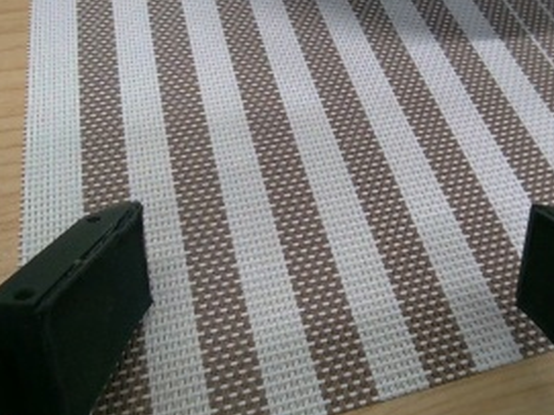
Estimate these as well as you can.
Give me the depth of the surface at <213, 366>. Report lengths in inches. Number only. 3.7
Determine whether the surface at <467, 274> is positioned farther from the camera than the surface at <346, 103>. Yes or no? no
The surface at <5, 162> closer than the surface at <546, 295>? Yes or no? no
